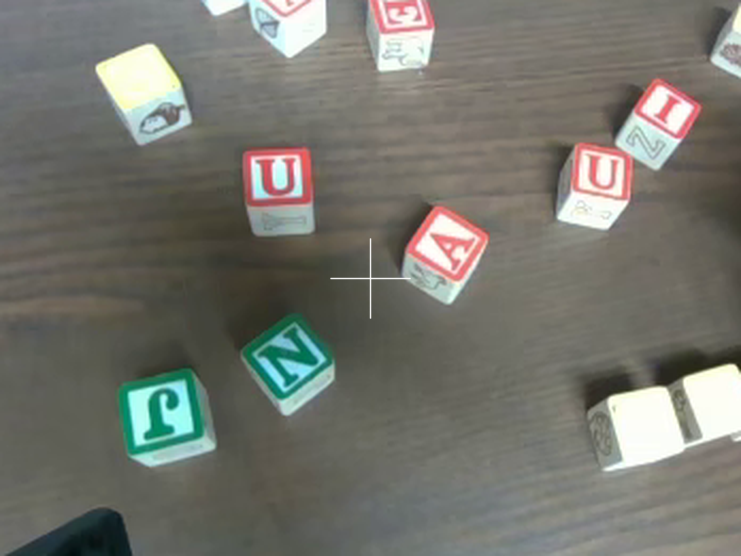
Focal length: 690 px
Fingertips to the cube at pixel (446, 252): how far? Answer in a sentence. The Euclidean distance from the gripper fingertips to the cube at pixel (446, 252) is 8.9 in.
